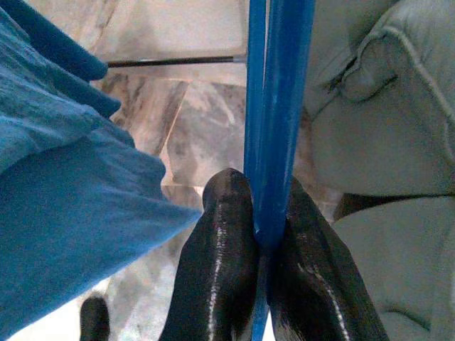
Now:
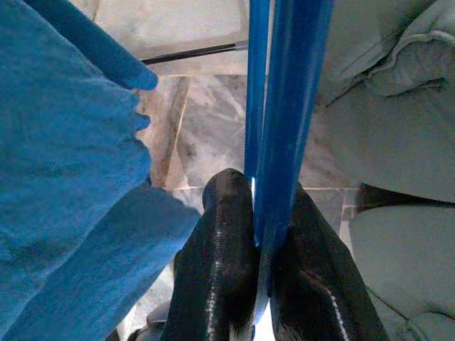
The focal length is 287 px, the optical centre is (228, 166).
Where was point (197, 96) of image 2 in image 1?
[193, 100]
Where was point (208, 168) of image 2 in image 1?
[195, 167]
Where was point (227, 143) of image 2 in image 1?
[216, 147]
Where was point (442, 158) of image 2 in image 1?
[397, 150]
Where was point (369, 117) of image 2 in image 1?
[342, 120]
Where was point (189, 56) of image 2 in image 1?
[190, 63]
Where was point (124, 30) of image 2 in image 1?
[134, 34]
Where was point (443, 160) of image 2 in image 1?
[398, 152]
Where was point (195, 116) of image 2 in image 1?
[188, 118]
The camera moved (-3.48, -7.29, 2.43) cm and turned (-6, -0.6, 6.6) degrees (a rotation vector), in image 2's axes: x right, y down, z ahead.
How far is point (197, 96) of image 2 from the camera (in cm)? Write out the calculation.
Same point in image 1: (193, 100)
Lens distortion: small
With the camera's turn undone = (193, 100) rotated by (6, 0.6, -6.6) degrees = (186, 72)
Disparity in y = 72 - 96 = -24 px
Pixels from centre = 72 - 166 = -94 px
Depth = (focal length · move down - pixels from centre · move ahead) / disparity = (287 · (-7.29) - (-94) · 2.43) / (-24) = (-2092.23 - (-228.42)) / (-24) = -1863.81 / (-24) = 77.7 cm
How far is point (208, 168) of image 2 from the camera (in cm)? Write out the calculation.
Same point in image 1: (195, 167)
Lens distortion: small
With the camera's turn undone = (195, 167) rotated by (6, 0.6, -6.6) degrees = (196, 141)
Disparity in y = 141 - 168 = -27 px
Pixels from centre = 141 - 166 = -25 px
Depth = (focal length · move down - pixels from centre · move ahead) / disparity = (287 · (-7.29) - (-25) · 2.43) / (-27) = (-2092.23 - (-60.75)) / (-27) = -2031.48 / (-27) = 75.2 cm
